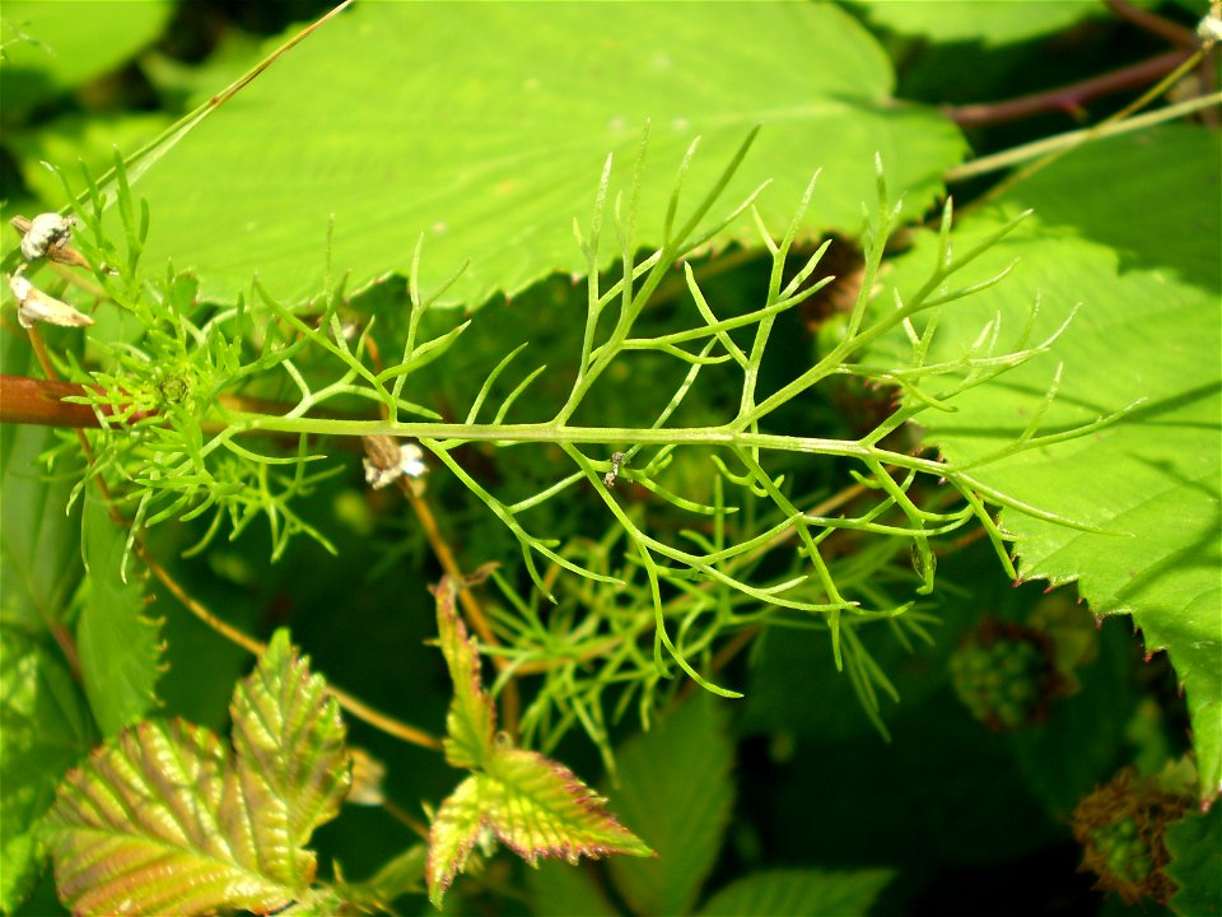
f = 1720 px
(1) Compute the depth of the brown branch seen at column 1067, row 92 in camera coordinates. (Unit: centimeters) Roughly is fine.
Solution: Roughly 22 cm from the viewpoint.
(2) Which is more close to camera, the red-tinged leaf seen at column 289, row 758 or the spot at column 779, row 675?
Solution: The red-tinged leaf seen at column 289, row 758 is nearer the lens.
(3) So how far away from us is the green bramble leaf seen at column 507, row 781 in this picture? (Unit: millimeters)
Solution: Depth: 160 mm.
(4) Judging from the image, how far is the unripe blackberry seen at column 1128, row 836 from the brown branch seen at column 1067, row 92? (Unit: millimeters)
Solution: Around 95 mm.
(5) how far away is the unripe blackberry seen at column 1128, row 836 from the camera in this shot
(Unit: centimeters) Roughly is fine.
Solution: The camera is 17 cm from the unripe blackberry seen at column 1128, row 836.
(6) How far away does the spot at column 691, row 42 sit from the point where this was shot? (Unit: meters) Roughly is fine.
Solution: Close to 0.22 m.
